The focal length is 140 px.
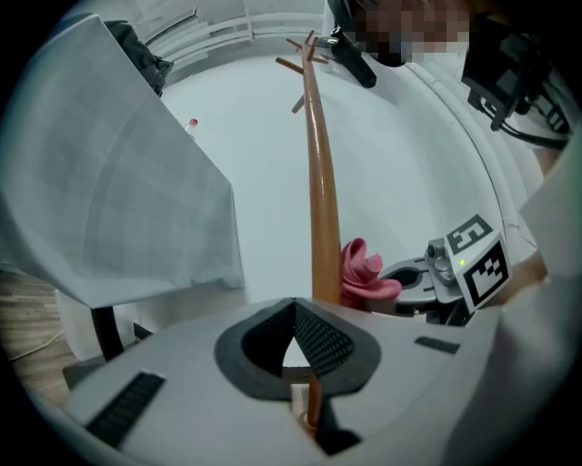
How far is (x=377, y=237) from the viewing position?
0.431 meters

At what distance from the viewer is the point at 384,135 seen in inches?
19.56

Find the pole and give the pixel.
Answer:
(320,183)

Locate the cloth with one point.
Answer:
(366, 272)

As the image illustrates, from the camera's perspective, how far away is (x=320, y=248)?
0.137 m

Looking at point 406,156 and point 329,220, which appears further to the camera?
point 406,156

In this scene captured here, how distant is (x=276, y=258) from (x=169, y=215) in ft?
1.068

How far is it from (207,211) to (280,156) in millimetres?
340

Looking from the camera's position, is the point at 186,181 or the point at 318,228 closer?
the point at 318,228

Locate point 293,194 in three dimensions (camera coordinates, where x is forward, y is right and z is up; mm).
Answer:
(466, 1, 136)

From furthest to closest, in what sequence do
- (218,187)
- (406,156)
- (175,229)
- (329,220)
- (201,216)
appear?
(406,156), (218,187), (201,216), (175,229), (329,220)

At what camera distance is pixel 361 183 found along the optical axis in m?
0.455

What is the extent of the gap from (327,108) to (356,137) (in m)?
0.225

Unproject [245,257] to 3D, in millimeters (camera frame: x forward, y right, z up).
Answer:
(446, -162, -80)

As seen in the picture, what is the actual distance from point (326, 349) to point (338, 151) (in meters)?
0.586

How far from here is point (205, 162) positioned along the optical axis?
0.298 m

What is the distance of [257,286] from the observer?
43.4cm

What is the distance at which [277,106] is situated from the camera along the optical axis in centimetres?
52.1

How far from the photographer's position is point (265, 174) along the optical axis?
18.66 inches

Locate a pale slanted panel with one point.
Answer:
(137, 183)
